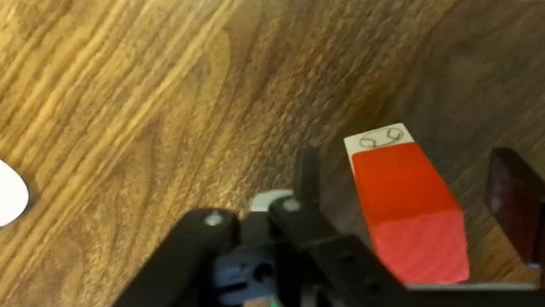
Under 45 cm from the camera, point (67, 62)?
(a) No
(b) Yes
b
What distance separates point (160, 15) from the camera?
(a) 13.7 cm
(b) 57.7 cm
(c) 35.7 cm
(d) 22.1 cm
d
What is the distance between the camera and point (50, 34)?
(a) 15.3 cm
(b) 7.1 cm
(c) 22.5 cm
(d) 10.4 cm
c
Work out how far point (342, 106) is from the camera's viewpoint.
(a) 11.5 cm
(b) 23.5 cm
b
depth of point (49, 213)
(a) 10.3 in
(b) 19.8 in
a
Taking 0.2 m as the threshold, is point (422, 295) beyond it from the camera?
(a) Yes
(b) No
b
